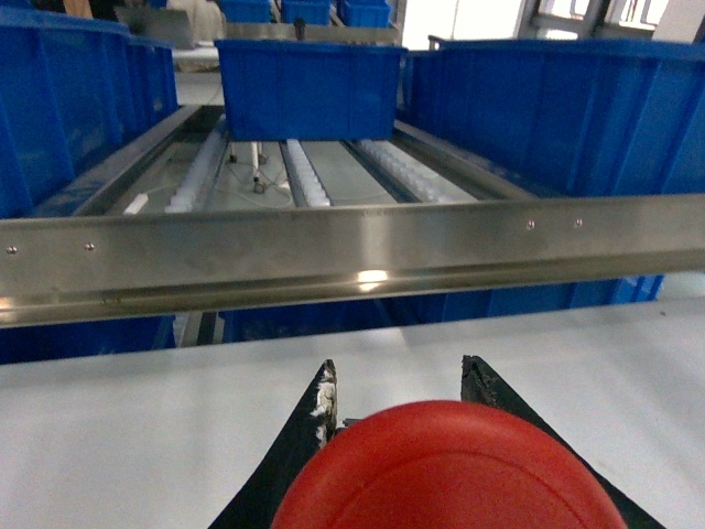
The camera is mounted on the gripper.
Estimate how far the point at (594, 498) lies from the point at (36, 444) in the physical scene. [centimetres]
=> 46.4 centimeters.
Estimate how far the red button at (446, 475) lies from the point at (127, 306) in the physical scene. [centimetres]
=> 41.0 centimeters.
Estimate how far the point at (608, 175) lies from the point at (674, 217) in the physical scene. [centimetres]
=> 9.2 centimeters.
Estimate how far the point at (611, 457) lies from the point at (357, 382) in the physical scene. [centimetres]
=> 25.1 centimeters.
